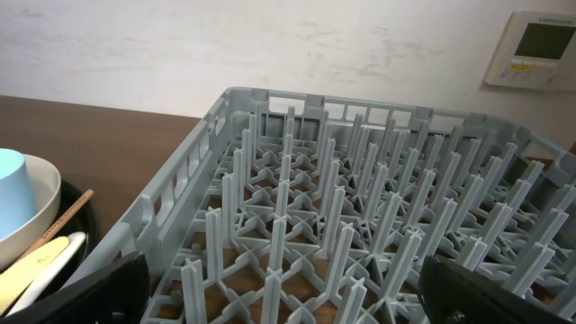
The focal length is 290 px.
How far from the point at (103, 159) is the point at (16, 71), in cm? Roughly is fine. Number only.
37

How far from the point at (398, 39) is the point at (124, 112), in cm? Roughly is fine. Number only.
58

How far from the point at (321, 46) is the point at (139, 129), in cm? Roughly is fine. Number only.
39

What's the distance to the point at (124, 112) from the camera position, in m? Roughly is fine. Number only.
0.63

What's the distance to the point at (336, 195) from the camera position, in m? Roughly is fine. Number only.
0.28

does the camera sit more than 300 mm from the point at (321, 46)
yes

